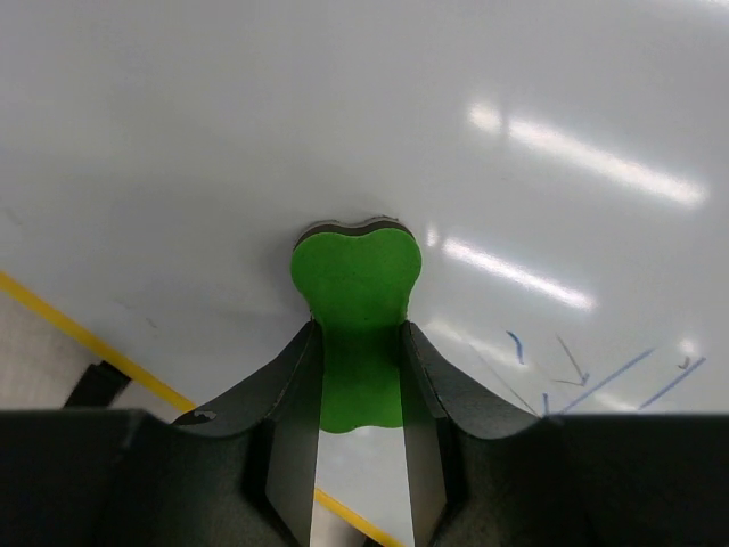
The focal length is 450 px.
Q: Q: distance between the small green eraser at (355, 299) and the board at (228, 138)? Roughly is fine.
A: 6 centimetres
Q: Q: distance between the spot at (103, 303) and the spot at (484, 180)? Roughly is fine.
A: 14 centimetres
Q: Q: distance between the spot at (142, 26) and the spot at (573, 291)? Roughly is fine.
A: 15 centimetres
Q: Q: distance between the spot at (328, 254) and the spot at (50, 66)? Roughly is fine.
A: 10 centimetres
